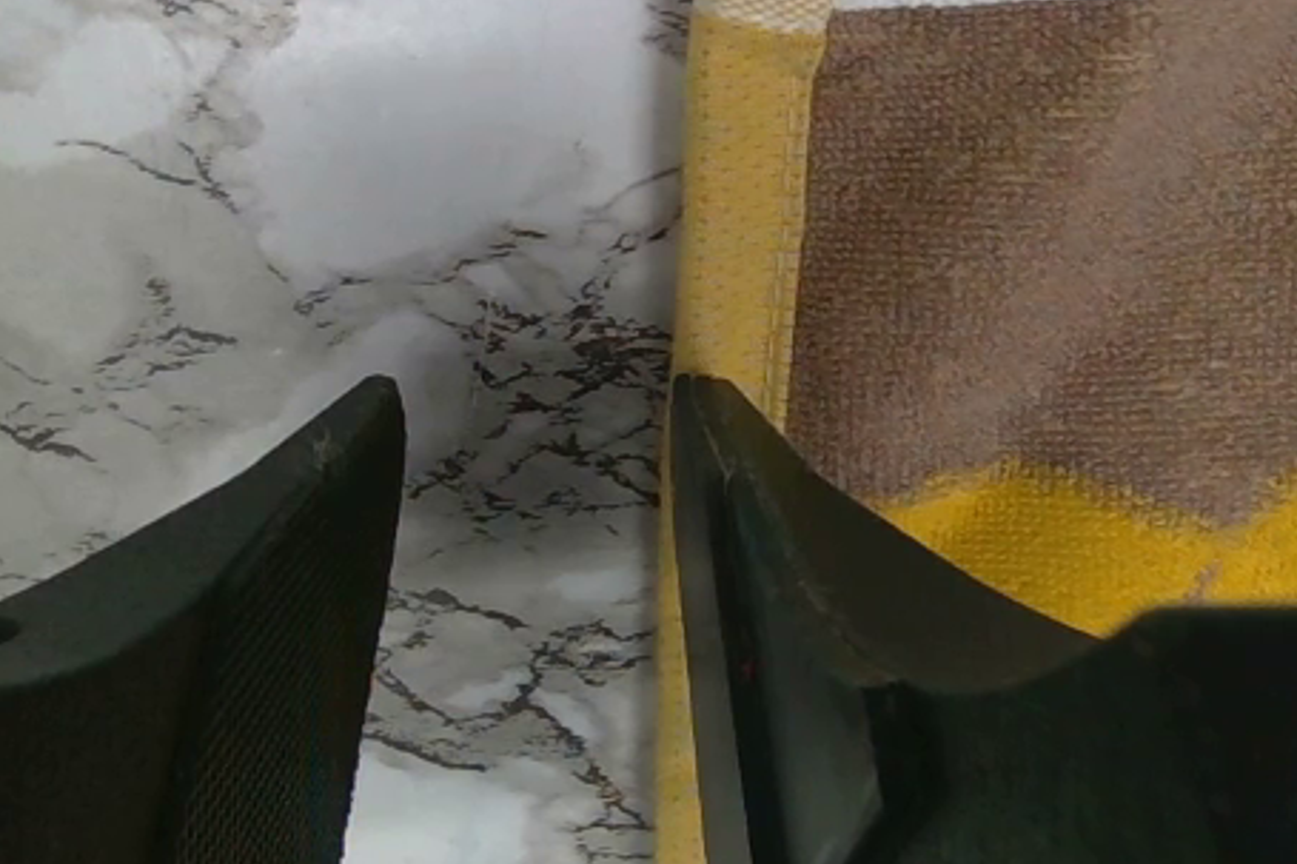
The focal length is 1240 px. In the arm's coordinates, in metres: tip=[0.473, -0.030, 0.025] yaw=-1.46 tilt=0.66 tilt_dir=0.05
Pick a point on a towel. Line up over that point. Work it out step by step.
Towel: pixel (1244, 235)
Spot straight below the gripper: (534, 384)
Offset right in the image ≈ 0.090 m
Offset up in the image ≈ 0.018 m
Image right, in the arm's axes = (cos(yaw), sin(yaw)) = (cos(-1.46), sin(-1.46)) = (0.111, -0.994)
Image up, in the arm's axes = (-sin(yaw), cos(yaw)) = (0.994, 0.111)
Move = offset right · image right + offset up · image up = 0.090 · (0.111, -0.994) + 0.018 · (0.994, 0.111) = (0.028, -0.087) m
New position = tip + move = (0.473, -0.030) + (0.028, -0.087) = (0.501, -0.117) m
Distance to move = √(0.028² + (-0.087)²) = 0.091 m
Lined up before moving (within 0.02 m)? 0.091 ≥ 0.02, so no
